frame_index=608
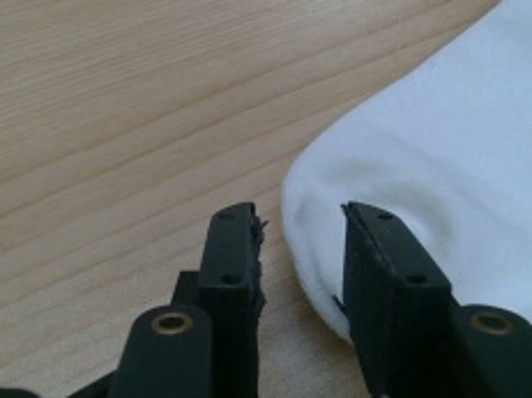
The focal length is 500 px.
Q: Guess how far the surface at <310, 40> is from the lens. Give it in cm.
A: Around 16.6 cm.
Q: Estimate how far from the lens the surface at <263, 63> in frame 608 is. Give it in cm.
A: Around 16.2 cm.
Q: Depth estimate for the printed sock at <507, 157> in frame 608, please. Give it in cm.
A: Around 13.9 cm.
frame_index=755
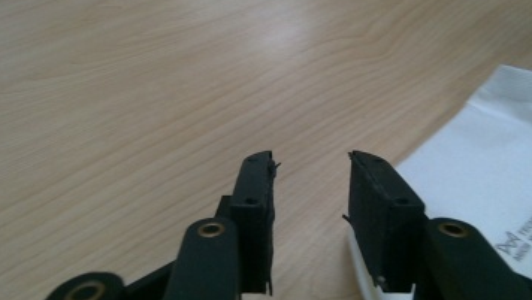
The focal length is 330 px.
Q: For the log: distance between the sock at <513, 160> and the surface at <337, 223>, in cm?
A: Around 10.4 cm.
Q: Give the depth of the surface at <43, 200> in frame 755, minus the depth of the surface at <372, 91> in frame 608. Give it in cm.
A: 2.6 cm.
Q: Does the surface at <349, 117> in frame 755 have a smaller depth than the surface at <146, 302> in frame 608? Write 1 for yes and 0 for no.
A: 0
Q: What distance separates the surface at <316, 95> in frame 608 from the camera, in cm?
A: Around 15.5 cm.
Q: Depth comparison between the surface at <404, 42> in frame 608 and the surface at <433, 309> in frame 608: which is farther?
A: The surface at <404, 42> in frame 608.
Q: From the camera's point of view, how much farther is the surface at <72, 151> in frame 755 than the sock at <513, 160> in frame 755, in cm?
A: Around 3.0 cm.
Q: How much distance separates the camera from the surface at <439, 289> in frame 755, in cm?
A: Around 6.0 cm.
